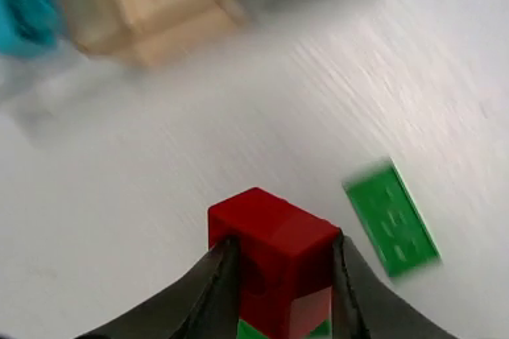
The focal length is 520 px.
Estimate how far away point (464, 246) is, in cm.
29.7
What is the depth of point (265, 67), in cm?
30.7
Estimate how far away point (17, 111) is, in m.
0.33
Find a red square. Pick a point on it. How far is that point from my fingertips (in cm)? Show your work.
Where the fingertips would meet: pixel (288, 247), depth ≈ 14.9 cm
Red square: pixel (285, 242), depth ≈ 12.9 cm
Forward = object depth − fingertip depth = 12.9 − 14.9 = -2.0 cm
Right of the fingertips ≈ 0.0 cm
Down from the fingertips ≈ -0.4 cm
Distance = √(forward² + right² + down²) = √((-2.0)² + 0.0² + (-0.4)²) = 2.0 cm
